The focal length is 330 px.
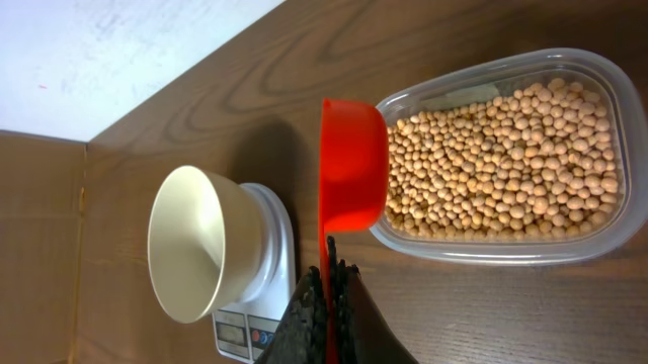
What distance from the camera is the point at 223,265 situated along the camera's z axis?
0.300 metres

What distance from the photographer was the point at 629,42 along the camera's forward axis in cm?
21.3

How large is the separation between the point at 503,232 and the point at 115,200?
0.828m

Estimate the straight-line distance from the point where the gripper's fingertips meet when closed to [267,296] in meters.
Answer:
0.307

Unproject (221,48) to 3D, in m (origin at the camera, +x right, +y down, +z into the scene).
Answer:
(-0.161, -0.214, 0.529)

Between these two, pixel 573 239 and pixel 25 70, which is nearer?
pixel 573 239

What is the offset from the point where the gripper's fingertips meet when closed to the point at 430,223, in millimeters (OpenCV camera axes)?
(78, -4, 136)

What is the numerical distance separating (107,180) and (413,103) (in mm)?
840

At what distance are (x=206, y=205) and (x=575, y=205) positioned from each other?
1.234 feet

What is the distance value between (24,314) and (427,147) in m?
1.073

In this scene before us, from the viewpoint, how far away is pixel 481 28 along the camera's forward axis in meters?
0.273

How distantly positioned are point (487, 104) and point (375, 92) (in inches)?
5.17

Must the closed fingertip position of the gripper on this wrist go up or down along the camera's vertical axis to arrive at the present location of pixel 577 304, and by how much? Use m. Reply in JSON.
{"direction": "down", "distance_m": 0.049}

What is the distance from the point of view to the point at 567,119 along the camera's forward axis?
0.190 m

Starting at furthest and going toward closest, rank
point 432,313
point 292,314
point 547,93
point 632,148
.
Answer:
point 432,313
point 547,93
point 632,148
point 292,314

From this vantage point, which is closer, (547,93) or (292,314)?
(292,314)

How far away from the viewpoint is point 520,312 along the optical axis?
0.780 feet

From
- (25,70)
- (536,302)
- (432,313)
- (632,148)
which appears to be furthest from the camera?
(25,70)

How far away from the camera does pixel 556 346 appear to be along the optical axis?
0.731ft

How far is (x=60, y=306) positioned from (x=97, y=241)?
0.232 metres

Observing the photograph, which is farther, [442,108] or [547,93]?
[442,108]

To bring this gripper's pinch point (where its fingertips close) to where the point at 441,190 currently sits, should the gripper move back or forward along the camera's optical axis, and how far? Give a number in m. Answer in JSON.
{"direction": "forward", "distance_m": 0.133}

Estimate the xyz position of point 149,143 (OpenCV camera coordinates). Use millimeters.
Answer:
(-355, -77, 677)

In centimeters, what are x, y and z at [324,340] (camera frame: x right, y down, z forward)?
(0.1, 3.2, 6.6)

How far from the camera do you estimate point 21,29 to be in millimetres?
465

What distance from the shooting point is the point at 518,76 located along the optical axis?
196 mm

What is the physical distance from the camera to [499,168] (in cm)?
20.7
